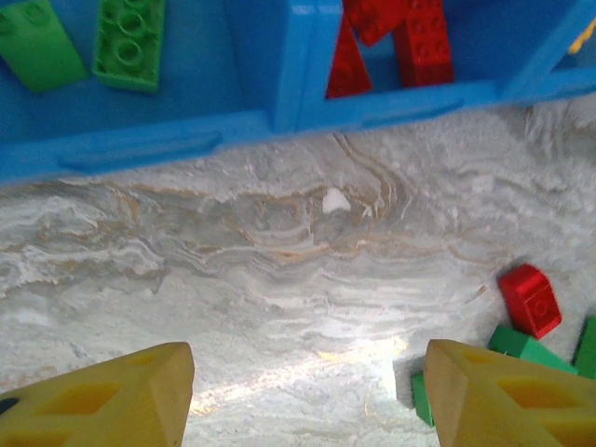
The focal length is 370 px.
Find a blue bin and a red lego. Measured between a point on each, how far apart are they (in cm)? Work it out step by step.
Blue bin: pixel (247, 62), depth ≈ 20.8 cm
Red lego: pixel (526, 289), depth ≈ 29.4 cm
Difference across the image ≈ 25.8 cm
Depth difference = 29.4 − 20.8 = 8.6 cm
Total distance = √(difference across the image² + depth difference²) = √(25.8² + 8.6²) = 27.2 cm
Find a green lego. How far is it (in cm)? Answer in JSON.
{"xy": [131, 23], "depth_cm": 20.0}
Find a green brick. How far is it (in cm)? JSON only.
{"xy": [509, 342], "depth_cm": 29.4}
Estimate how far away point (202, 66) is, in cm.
23.0
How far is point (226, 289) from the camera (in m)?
0.243
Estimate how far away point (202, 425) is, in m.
0.241
